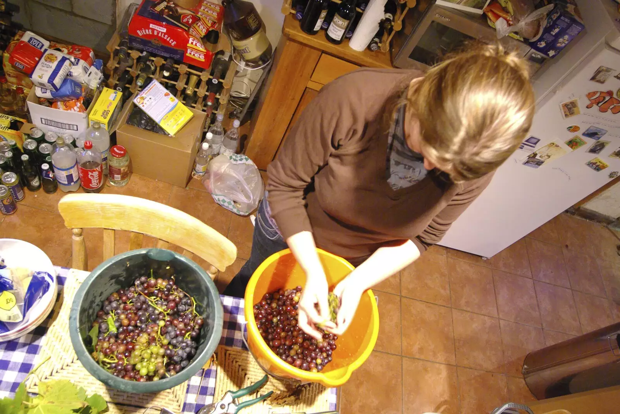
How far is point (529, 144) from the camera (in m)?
1.780
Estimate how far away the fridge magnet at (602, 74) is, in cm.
150.1
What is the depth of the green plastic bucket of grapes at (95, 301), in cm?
76.2
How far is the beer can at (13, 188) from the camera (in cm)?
184.6
